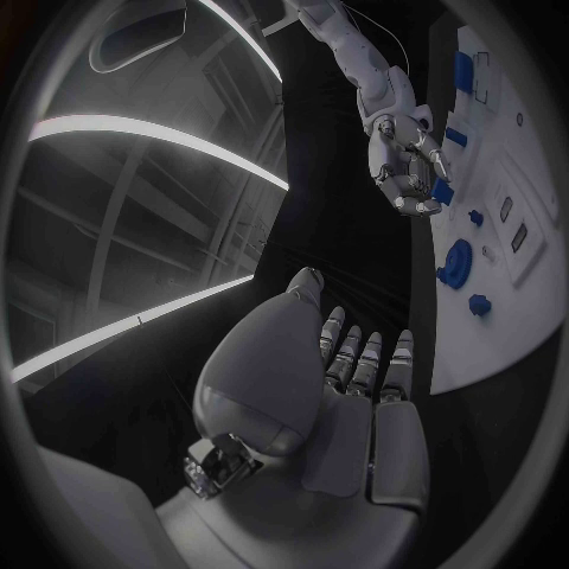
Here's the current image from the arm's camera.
true distance the surface at (155, 171) to the surface at (164, 172) - 0.13 m
the surface at (178, 216) camera range - 2.00 m
depth of the surface at (164, 172) - 1.71 m
